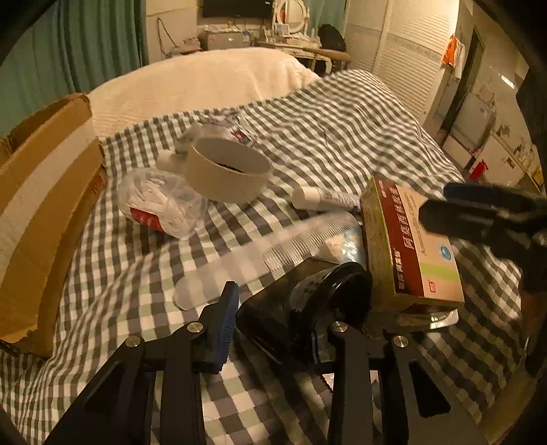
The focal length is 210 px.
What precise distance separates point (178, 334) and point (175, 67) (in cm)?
57.2

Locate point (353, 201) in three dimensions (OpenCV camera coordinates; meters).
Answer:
(0.084, -0.031, 0.188)

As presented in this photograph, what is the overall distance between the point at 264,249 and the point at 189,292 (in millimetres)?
61

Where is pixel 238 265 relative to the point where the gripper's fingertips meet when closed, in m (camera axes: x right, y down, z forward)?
(-0.018, -0.013, 0.011)

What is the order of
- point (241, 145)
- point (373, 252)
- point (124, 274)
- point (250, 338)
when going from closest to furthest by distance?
point (250, 338) < point (373, 252) < point (124, 274) < point (241, 145)

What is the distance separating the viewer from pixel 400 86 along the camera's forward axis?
1.38 meters

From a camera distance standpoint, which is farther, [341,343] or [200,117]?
[200,117]

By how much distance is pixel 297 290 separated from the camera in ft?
0.34

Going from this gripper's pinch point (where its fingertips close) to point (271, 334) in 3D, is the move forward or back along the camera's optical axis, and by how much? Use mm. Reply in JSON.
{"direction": "back", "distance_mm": 36}

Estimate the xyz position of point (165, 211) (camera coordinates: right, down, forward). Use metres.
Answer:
(-0.096, -0.022, 0.185)

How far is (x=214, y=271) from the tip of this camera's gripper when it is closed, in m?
0.04

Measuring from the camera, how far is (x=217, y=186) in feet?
0.51

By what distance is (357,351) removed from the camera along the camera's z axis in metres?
0.06

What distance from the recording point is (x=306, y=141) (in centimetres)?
27.3

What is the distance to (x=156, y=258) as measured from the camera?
159 millimetres

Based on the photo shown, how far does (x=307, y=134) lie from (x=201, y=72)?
336 millimetres

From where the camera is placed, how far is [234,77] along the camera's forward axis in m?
0.40

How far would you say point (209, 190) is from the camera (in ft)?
0.52

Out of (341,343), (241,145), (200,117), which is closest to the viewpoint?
(341,343)

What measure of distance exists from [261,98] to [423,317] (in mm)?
468

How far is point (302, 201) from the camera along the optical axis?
0.17 m

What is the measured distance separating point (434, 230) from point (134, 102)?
49.5 cm

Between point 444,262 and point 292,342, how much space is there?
11.2 cm

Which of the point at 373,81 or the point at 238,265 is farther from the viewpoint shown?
the point at 373,81

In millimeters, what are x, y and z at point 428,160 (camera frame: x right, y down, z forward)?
(231, -106, 219)

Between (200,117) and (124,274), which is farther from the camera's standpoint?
(200,117)

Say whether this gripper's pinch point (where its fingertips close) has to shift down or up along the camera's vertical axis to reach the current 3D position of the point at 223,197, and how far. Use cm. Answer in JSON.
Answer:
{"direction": "up", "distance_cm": 6.4}
